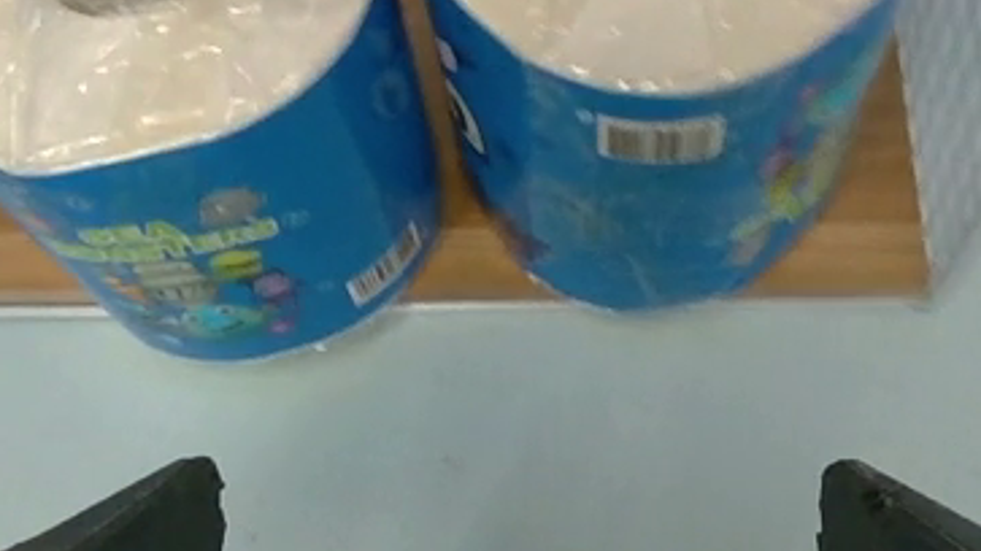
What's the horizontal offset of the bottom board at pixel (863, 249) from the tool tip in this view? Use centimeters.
Right 9.7cm.
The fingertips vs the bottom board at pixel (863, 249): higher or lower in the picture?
Lower.
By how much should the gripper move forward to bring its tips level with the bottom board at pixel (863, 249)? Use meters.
0.131m.
